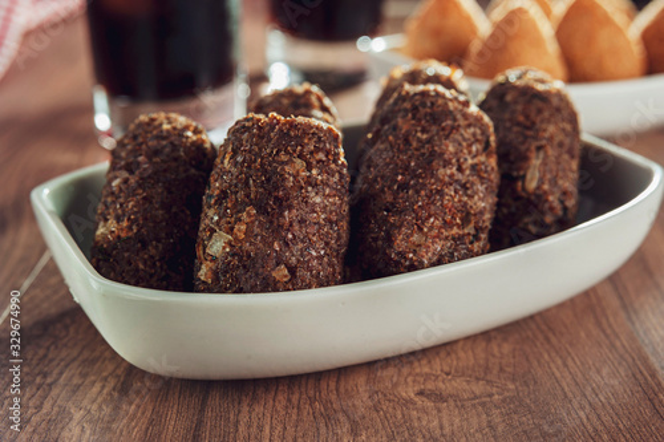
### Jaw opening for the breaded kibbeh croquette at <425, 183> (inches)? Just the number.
1.9

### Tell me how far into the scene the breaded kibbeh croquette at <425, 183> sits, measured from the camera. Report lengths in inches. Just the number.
14.4

